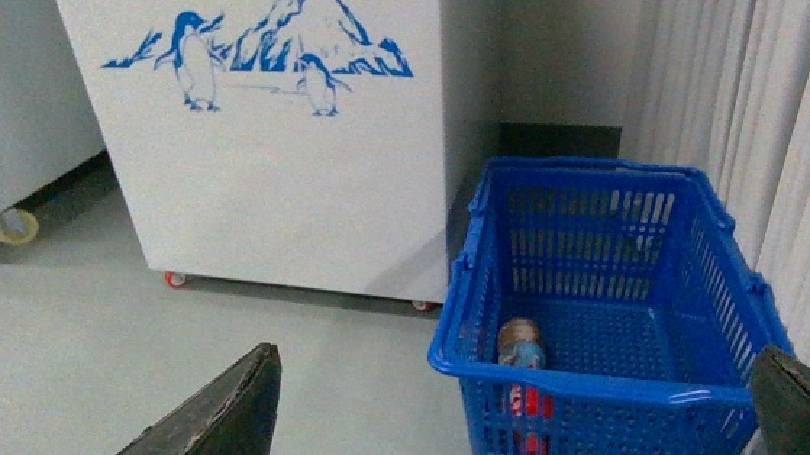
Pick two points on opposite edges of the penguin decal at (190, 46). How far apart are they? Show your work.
Physical size ≈ 11.7 cm
Edges: (185, 103), (194, 12)
Size in pixels = √((194 - 185)² + (103 - 12)²) = 91 px
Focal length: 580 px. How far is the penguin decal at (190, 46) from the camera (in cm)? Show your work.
Distance from the camera = focal length · physical size / size in pixels = 580 · 11.7 / 91 = 74.6 cm
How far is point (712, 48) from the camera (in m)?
0.73
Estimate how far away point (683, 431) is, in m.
0.52
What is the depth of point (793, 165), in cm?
52.3
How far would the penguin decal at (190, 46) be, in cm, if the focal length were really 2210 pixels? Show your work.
Distance from the camera = focal length · physical size / size in pixels = 2210 · 11.7 / 91 = 284.1 cm
